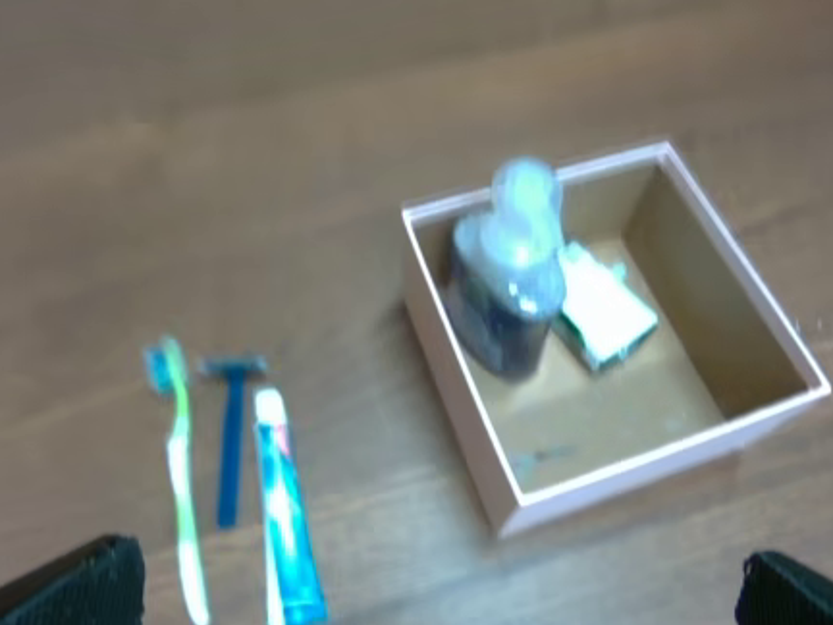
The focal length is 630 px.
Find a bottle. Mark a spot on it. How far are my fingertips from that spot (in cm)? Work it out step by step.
Where the fingertips would meet: at (433, 570), depth ≈ 9.5 cm
Bottle: at (506, 282), depth ≈ 34.9 cm
Forward = object depth − fingertip depth = 34.9 − 9.5 = 25.4 cm
Right of the fingertips ≈ 3.8 cm
Down from the fingertips ≈ -7.1 cm
Total distance = √(forward² + right² + down²) = √(25.4² + 3.8² + (-7.1)²) = 26.6 cm
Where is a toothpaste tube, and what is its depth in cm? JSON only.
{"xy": [295, 610], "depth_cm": 37.3}
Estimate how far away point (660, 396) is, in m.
0.44
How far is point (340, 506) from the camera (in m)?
0.40
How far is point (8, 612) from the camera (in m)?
0.07
